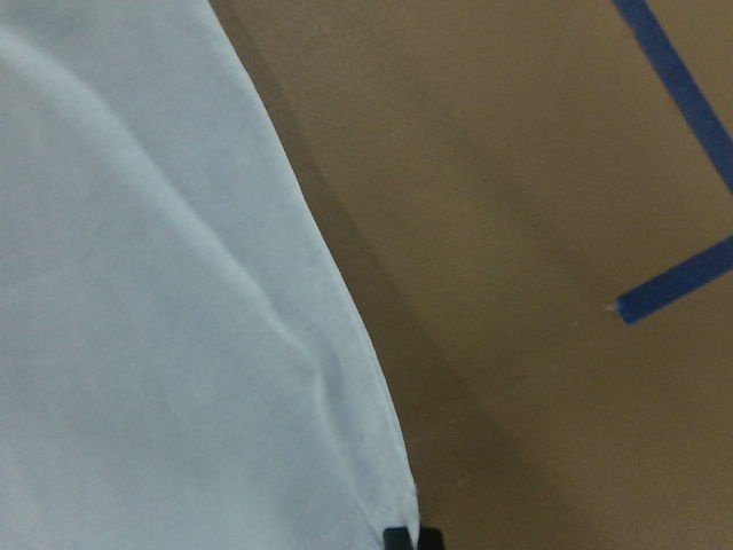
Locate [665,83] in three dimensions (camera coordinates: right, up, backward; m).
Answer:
(0.105, 0.067, -0.186)

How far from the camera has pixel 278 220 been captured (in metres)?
0.184

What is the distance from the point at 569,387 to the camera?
17.7cm

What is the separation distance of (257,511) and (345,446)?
0.037 meters

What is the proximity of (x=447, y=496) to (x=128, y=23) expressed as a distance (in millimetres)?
203

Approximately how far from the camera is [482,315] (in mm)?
181

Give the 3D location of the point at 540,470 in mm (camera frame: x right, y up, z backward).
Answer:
(57, -65, -175)

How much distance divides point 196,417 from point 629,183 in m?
0.169

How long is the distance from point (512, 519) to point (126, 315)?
148 millimetres

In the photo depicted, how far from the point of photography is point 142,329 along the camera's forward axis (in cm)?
18.4

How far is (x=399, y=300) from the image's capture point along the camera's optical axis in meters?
0.183

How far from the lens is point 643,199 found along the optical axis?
7.18 inches

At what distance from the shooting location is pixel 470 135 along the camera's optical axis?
187mm

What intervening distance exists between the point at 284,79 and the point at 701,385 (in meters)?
0.178

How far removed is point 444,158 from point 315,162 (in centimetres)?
4.6

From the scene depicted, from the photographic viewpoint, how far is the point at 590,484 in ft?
0.572

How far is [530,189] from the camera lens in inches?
7.26

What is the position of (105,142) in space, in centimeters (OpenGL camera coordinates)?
(-9.4, 4.7, -19.0)
